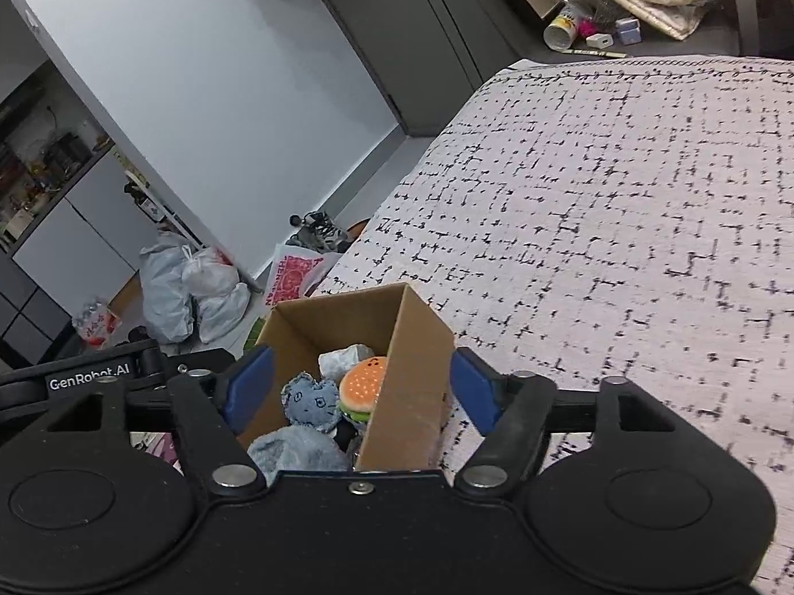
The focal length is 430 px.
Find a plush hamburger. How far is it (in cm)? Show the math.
Location: (359, 388)
Edges: (349, 417), (369, 358)
Apparent size = √((369 − 349)² + (417 − 358)²) = 62 px
Real size ≈ 5.0 cm
Depth = focal length × real size / apparent size = 430 × 5.0 / 62 = 34.7 cm
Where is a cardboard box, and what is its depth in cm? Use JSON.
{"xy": [413, 442], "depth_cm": 26.6}
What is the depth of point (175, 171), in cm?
129.0
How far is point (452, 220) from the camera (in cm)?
50.2
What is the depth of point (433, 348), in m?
0.32
